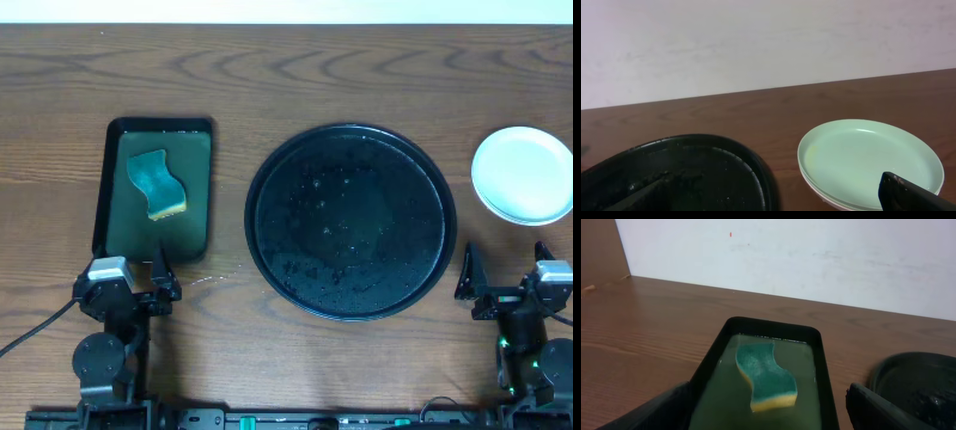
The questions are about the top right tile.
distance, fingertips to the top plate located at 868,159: 277 millimeters
